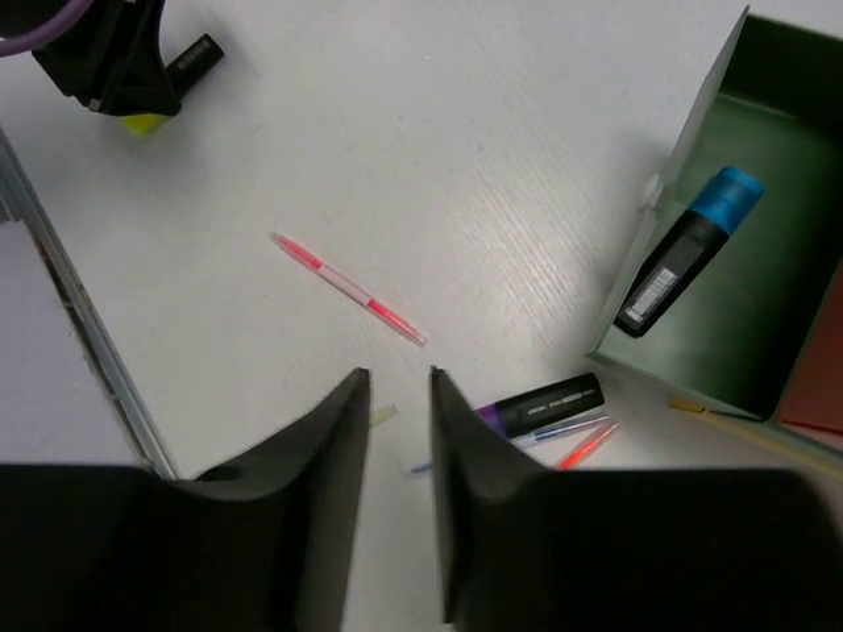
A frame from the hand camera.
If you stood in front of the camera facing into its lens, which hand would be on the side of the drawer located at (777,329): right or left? left
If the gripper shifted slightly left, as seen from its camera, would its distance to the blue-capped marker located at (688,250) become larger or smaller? larger
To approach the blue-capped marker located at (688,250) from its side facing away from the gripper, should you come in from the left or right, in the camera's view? right
